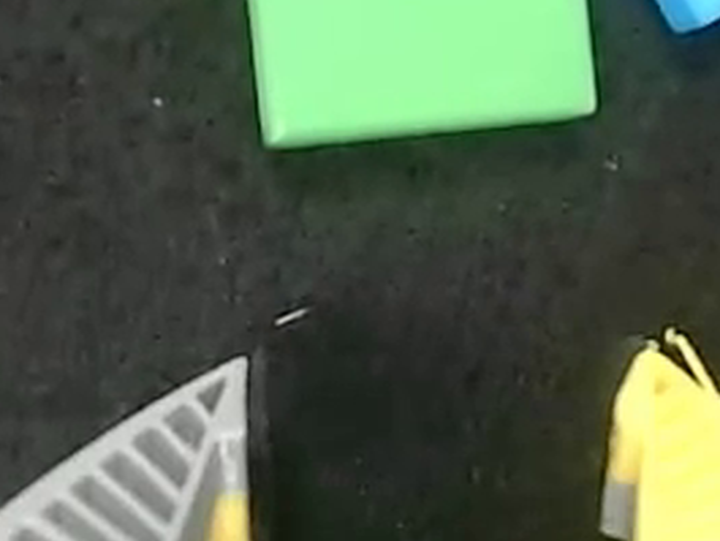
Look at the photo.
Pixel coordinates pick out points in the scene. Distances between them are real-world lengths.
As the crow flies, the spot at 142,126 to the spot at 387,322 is 1.4 inches.
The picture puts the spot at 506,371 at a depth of 5.7 inches.
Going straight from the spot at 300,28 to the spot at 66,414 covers 2.0 inches.
